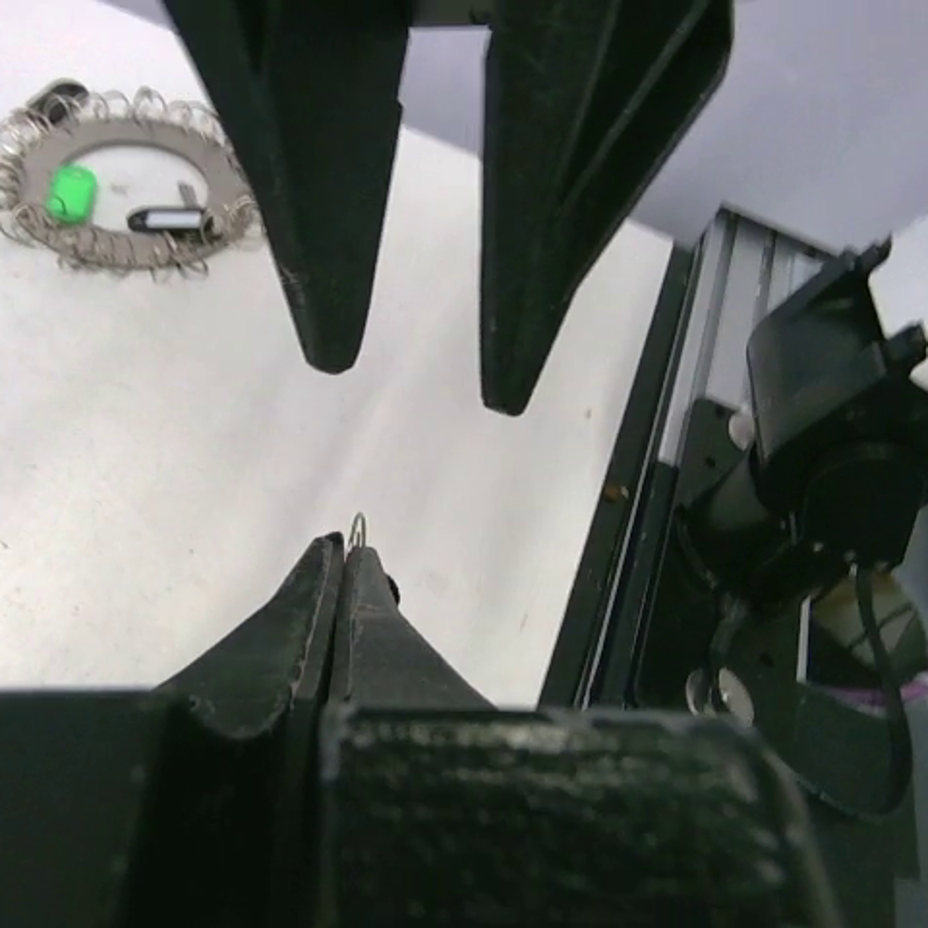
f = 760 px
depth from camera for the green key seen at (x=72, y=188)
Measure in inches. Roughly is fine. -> approximately 17 inches
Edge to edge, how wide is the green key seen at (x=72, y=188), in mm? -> approximately 25 millimetres
